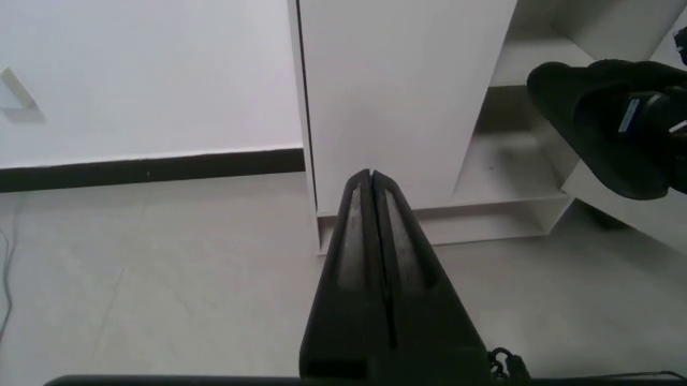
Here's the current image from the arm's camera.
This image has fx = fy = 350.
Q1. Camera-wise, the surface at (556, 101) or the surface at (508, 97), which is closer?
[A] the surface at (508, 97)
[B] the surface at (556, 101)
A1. B

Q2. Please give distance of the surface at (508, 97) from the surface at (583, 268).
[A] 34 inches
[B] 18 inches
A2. B

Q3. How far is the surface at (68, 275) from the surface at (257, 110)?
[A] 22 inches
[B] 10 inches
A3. A

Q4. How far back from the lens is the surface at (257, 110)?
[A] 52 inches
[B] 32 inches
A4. B

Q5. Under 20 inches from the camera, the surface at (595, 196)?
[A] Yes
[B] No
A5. B

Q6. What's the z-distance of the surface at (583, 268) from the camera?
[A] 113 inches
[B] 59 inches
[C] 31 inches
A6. C

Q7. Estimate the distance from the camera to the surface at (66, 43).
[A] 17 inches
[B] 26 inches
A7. B

